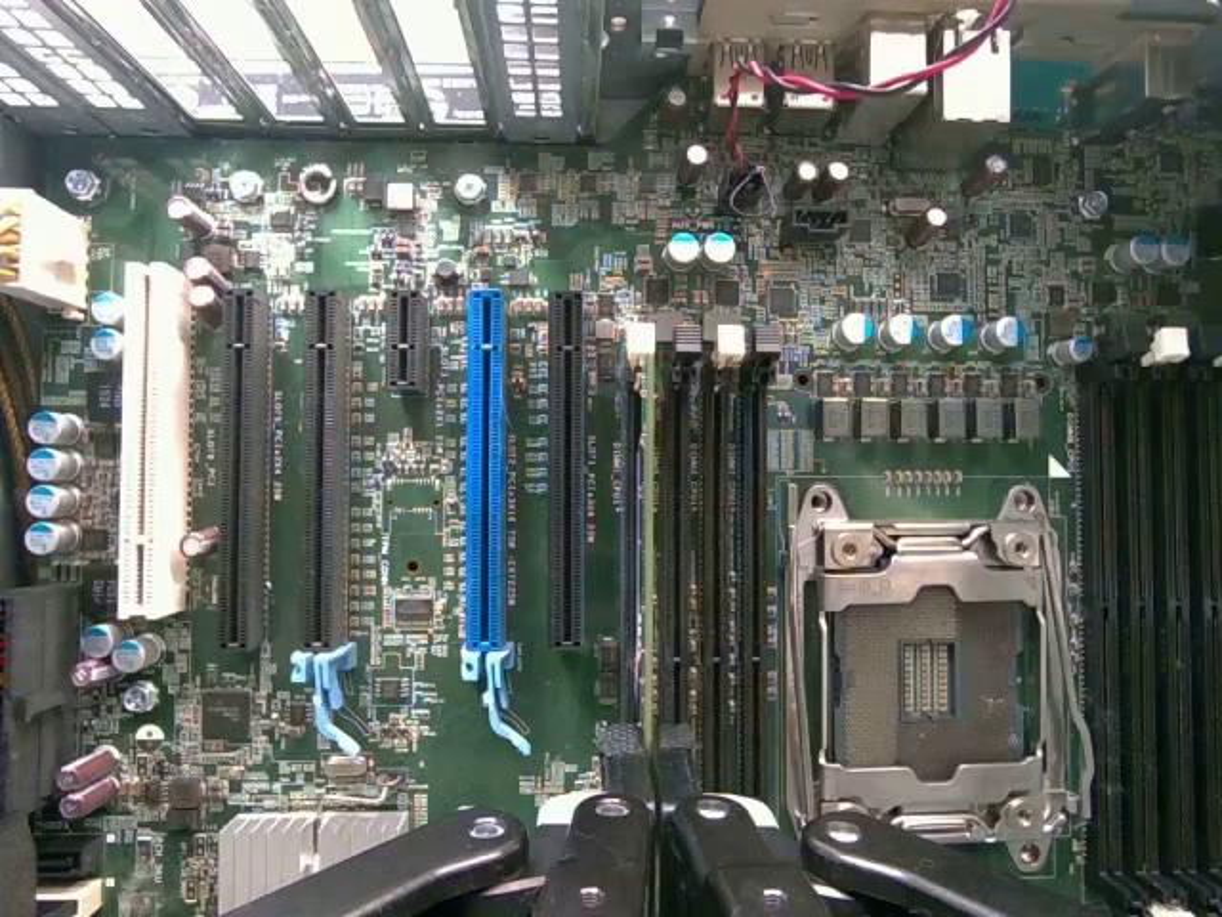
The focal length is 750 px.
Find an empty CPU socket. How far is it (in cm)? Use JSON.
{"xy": [928, 669], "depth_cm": 19.8}
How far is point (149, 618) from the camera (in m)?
0.180
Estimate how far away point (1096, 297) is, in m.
0.207
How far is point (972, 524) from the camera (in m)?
0.201
